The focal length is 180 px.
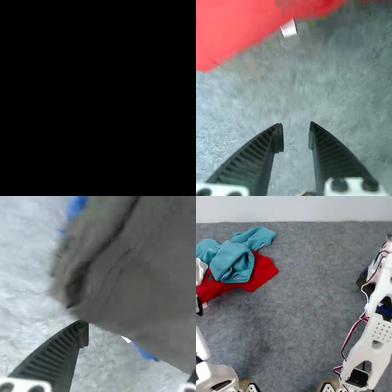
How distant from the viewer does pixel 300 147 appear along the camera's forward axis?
235mm

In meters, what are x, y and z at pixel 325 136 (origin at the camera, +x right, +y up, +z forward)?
(0.020, -0.025, 0.118)

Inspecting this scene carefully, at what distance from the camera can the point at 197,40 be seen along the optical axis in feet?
0.46

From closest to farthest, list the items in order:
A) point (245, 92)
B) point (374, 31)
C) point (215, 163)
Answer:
point (374, 31), point (245, 92), point (215, 163)

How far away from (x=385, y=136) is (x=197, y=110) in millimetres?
230

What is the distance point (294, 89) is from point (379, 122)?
0.366ft

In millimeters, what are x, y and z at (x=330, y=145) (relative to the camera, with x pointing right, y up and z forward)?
(21, -28, 108)

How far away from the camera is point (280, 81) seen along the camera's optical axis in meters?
0.20

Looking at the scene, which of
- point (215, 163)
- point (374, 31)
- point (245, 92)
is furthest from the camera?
point (215, 163)

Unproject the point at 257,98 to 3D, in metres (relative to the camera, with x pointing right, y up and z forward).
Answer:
(-0.042, 0.000, 0.212)

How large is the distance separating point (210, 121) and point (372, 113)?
193 mm

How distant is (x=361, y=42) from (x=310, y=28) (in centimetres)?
5.4

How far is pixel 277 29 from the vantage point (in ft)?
0.48

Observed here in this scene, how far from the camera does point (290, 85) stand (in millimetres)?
207

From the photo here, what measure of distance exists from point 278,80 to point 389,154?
0.17 metres

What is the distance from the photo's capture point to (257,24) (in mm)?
135

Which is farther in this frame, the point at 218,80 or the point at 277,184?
the point at 277,184

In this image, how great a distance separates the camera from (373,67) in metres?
0.20

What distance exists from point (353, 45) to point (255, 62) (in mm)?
105

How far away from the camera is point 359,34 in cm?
18.8

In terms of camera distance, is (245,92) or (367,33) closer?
(367,33)

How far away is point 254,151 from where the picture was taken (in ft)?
0.33

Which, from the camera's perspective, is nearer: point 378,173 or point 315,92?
point 315,92
